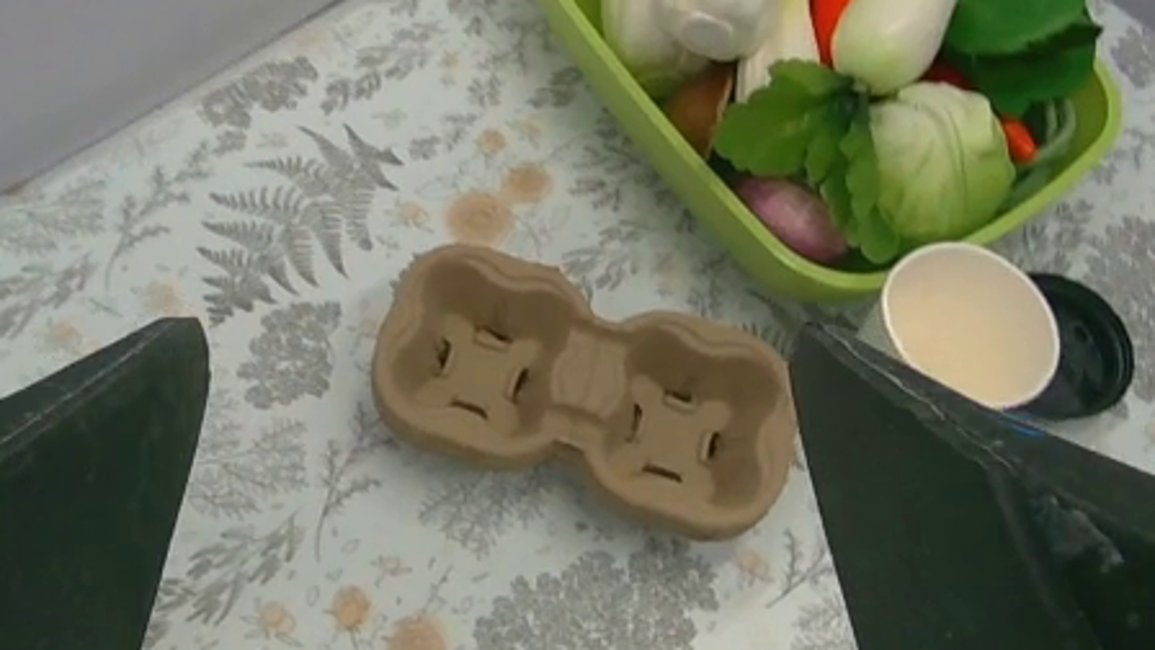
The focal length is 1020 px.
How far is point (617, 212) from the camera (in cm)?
64.2
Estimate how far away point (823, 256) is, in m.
0.568
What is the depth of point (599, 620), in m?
0.521
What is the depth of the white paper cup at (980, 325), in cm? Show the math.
Actual size ≈ 8.9 cm
Edge pixels: (887, 278), (1055, 363)
Size in pixels = √((1055 − 887)² + (363 − 278)²) = 188 px
Distance from the camera = focal length × actual size / size in pixels = 1020 × 8.9 / 188 = 48.3 cm
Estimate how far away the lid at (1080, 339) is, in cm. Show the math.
Actual size ≈ 7.9 cm
Edge pixels: (1073, 417), (1086, 288)
Size in pixels = √((1086 − 1073)² + (417 − 288)²) = 130 px
Distance from the camera = focal length × actual size / size in pixels = 1020 × 7.9 / 130 = 62.0 cm
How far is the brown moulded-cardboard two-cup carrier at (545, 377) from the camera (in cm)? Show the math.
Actual size ≈ 21.4 cm
Edge pixels: (385, 324), (791, 459)
Size in pixels = √((791 − 385)² + (459 − 324)²) = 428 px
Distance from the camera = focal length × actual size / size in pixels = 1020 × 21.4 / 428 = 51.0 cm
